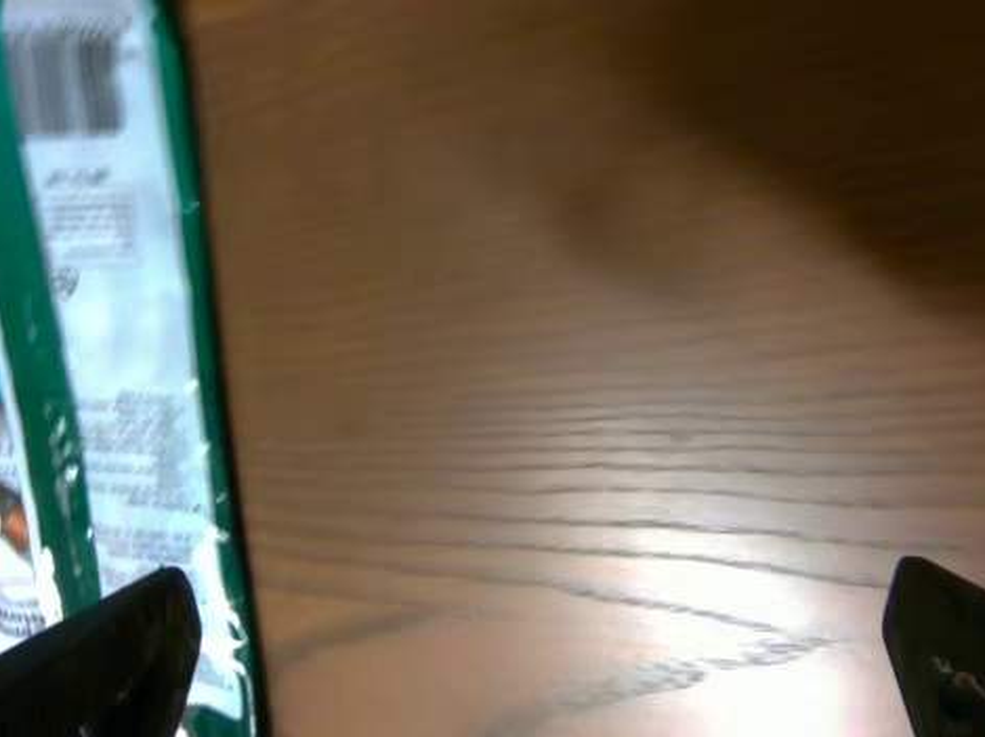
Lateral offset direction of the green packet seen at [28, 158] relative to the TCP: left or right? Left.
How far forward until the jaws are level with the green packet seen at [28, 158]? 14.1 cm.
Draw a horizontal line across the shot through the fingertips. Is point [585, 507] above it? Yes.
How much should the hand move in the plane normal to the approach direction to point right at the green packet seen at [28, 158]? Left by 15.3 cm / up by 4.6 cm.
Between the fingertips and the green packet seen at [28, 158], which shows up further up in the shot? The green packet seen at [28, 158].
